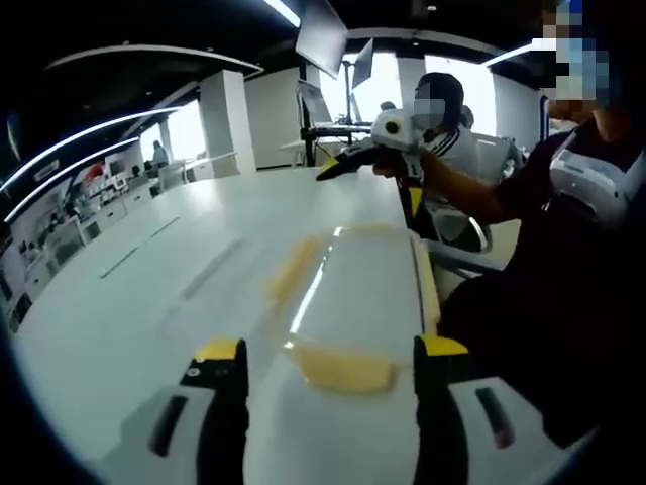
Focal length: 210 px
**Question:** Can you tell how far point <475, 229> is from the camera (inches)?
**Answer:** About 35.9 in

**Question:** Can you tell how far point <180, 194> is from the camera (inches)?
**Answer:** About 30.4 in

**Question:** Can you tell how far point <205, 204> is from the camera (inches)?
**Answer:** About 21.7 in

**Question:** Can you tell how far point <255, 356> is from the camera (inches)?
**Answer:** About 5.9 in

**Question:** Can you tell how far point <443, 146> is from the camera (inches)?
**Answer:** About 27.7 in

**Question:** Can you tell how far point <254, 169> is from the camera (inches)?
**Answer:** About 169.7 in

